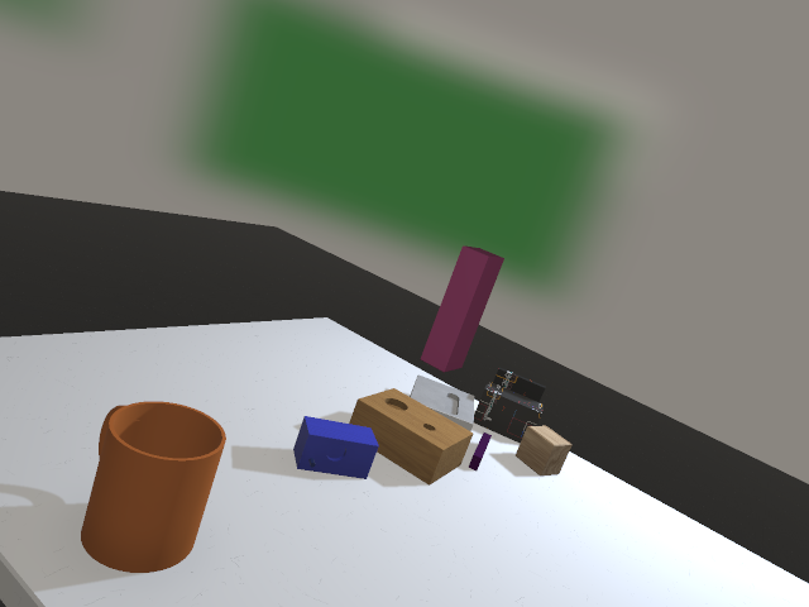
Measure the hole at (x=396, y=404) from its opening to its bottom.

0.9 cm

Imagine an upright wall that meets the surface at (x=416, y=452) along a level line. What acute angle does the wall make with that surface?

0°

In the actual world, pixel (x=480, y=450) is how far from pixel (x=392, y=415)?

14.7 cm

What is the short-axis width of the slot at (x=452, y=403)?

2.0 cm

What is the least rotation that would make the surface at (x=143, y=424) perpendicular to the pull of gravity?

90°

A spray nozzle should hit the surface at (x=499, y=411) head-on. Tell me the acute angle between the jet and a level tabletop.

0°

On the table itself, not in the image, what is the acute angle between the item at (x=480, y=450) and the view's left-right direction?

73°

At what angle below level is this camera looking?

12°

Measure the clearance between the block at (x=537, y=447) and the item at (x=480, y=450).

4.4 cm

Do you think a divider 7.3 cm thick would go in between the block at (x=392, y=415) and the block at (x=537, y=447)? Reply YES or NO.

YES

